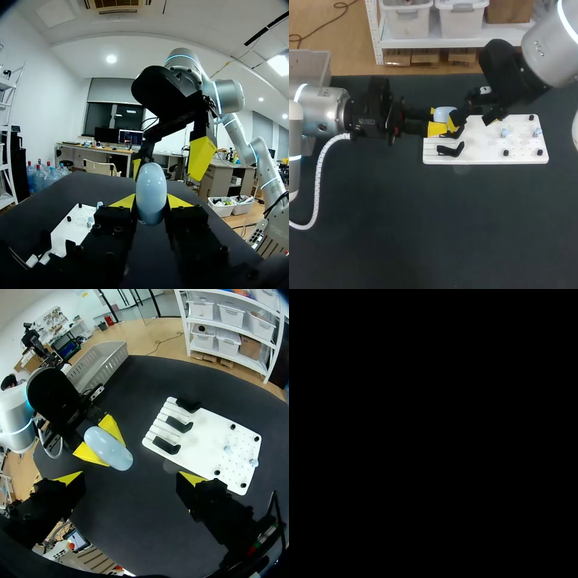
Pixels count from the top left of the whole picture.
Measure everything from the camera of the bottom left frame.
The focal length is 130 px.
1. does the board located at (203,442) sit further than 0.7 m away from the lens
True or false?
false
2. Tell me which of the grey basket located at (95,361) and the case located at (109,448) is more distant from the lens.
grey basket
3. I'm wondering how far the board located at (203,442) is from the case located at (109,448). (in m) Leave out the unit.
0.242
